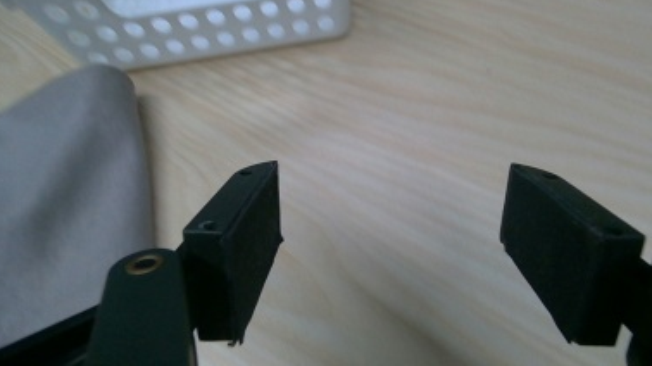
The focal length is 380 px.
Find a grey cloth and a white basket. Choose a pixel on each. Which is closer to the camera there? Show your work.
Grey cloth: at (69, 178), depth ~ 15.7 cm
White basket: at (125, 28), depth ~ 19.3 cm
Compare the depths: 15.7 < 19.3
Closer: grey cloth
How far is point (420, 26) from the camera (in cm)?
22.7
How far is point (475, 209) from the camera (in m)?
0.165
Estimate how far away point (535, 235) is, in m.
0.086
